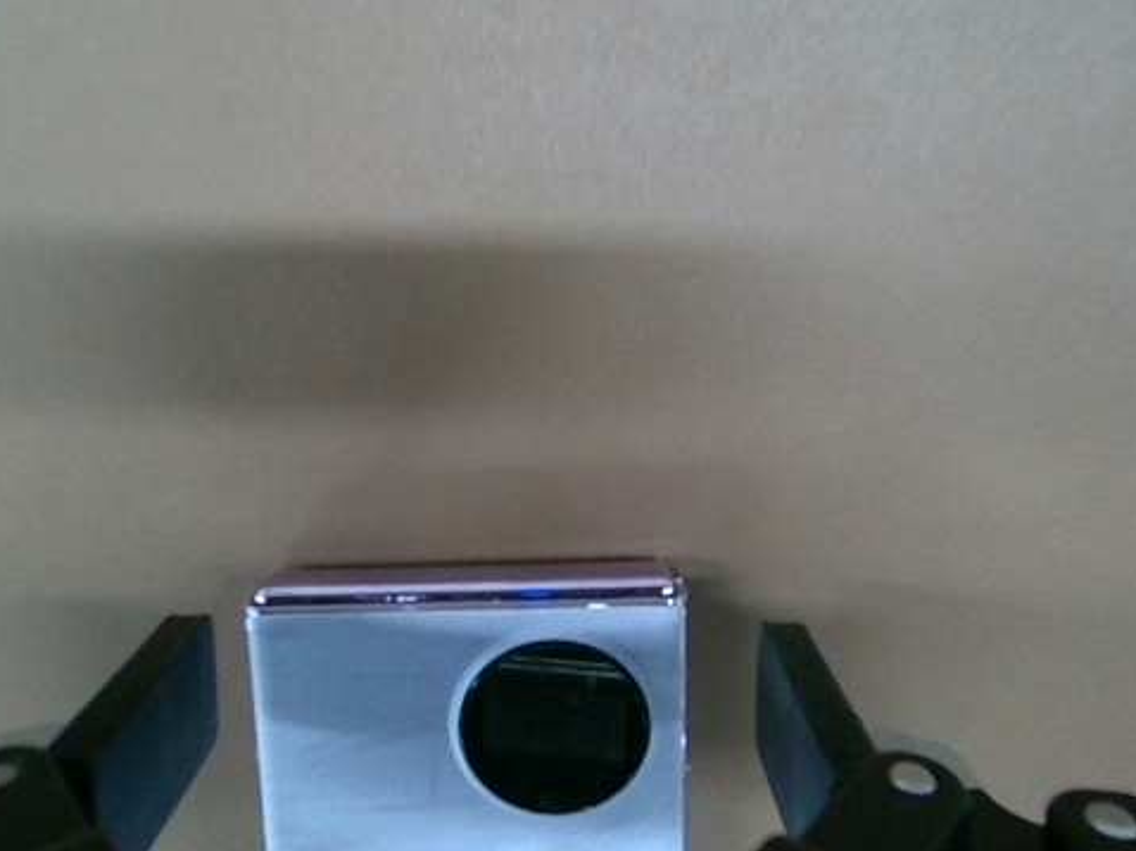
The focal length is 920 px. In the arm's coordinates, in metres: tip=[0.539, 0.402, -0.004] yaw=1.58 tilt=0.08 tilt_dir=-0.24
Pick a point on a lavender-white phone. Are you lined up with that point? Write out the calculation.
Lavender-white phone: at (374, 735)
Where the gripper would land: (489, 641)
Error right in the picture ~ -0.019 m
Error up in the picture ~ -0.010 m
Picture right, in the arm's axes = (cos(yaw), sin(yaw)) = (cos(1.58), sin(1.58)) = (-0.009, 1.000)
Picture up, in the arm's axes = (-sin(yaw), cos(yaw)) = (-1.000, -0.009)
Move = error right * picture right + error up * picture up = -0.019 * (-0.009, 1.000) + (-0.010) * (-1.000, -0.009) = (0.010, -0.019) m
Goal = tip + move = (0.539, 0.402) + (0.010, -0.019) = (0.549, 0.383) m
Distance to move = sqrt(0.010**2 + (-0.019)**2) = 0.021 m
Lined up (within 0.02 m)? 0.021 >= 0.02, so no
